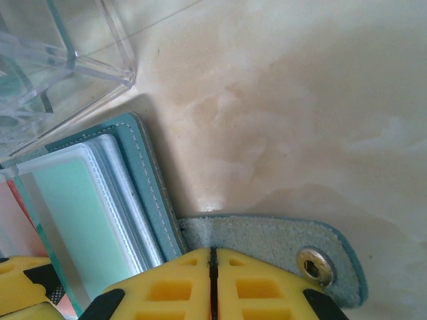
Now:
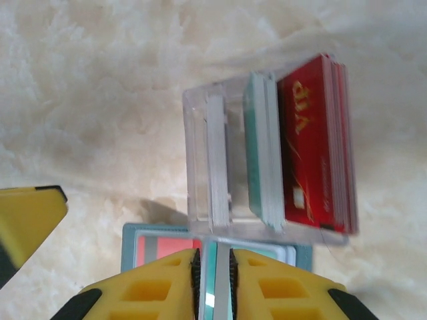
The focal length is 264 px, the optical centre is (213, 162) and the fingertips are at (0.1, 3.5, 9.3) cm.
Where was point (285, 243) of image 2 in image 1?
[98, 133]
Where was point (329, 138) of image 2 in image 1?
out of view
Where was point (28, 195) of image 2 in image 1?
out of view
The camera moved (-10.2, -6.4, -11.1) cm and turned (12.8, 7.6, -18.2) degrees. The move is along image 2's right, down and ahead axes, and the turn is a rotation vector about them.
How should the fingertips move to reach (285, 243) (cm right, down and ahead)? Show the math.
Same point in image 1: (98, 133)
Lens distortion: small
Without the rotation = (98, 133) rotated by (-12.8, -7.6, 18.2) degrees = (63, 149)
Shift in x = 63 − 285 = -222 px
Pixels from centre = 63 − 213 = -150 px
Depth = (focal length × move right − pixels from centre × move ahead) / shift = (264 × (-10.2) − (-150) × (-11.1)) / (-222) = (-2692.8 − 1665) / (-222) = -4357.8 / (-222) = 19.6 cm
Right of the camera = (x − centre x) × depth / focal length = (285 − 213) × 19.6 / 264 = 5.3 cm
Down from the camera = (y − centre y) × depth / focal length = (243 − 162) × 19.6 / 264 = 6.0 cm
From the fingertips = (right, down, depth) − fingertips = (5.3, 6.0, 19.6) − (0.1, 3.5, 9.3) = (5.2, 2.5, 10.3) cm
Between the fingers? no
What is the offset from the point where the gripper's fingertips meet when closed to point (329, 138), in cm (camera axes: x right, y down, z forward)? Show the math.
Same point in image 1: out of view, so can't triangulate
Depth ≈ 12.9 cm
Right of the camera = (x − centre x) × depth / focal length = (329 − 213) × 12.9 / 264 = 5.7 cm
Down from the camera = (y − centre y) × depth / focal length = (138 − 162) × 12.9 / 264 = -1.2 cm
From the fingertips = (right, down, depth) − fingertips = (5.7, -1.2, 12.9) − (0.1, 3.5, 9.3) = (5.6, -4.7, 3.6) cm
Between the fingers? no
